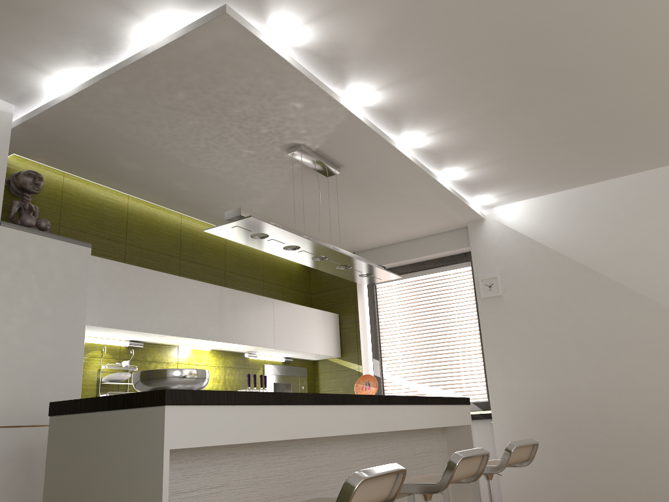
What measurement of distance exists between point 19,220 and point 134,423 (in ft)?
6.13

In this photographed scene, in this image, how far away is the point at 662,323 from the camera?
4229 mm

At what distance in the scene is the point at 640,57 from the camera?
3049 millimetres

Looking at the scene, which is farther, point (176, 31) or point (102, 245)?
point (102, 245)

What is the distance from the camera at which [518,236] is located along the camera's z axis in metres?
4.95

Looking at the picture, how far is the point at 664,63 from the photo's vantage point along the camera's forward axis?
312 centimetres

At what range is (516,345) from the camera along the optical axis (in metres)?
4.76

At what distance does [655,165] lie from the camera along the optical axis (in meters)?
4.43

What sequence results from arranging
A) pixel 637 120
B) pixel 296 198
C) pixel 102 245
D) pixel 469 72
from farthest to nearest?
1. pixel 296 198
2. pixel 102 245
3. pixel 637 120
4. pixel 469 72

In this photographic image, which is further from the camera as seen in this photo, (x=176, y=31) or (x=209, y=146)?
(x=209, y=146)

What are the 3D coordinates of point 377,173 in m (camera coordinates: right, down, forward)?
(0.31, -0.55, 4.08)

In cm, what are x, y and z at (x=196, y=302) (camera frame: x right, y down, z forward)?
(-100, 37, 422)

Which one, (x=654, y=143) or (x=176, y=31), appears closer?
(x=176, y=31)

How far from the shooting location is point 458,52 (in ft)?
9.60

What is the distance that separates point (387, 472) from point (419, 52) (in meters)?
2.03

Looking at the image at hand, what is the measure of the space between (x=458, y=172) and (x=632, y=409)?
2.14 meters

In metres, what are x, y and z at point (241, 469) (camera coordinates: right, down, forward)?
(-0.40, 0.93, 2.47)

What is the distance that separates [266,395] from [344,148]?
1.83m

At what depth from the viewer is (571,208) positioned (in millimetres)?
4758

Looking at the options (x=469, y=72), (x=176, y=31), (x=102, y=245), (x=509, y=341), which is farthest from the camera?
(x=509, y=341)

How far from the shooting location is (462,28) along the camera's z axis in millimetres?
2746

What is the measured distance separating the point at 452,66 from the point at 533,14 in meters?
0.49

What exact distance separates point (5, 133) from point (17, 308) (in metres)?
0.94
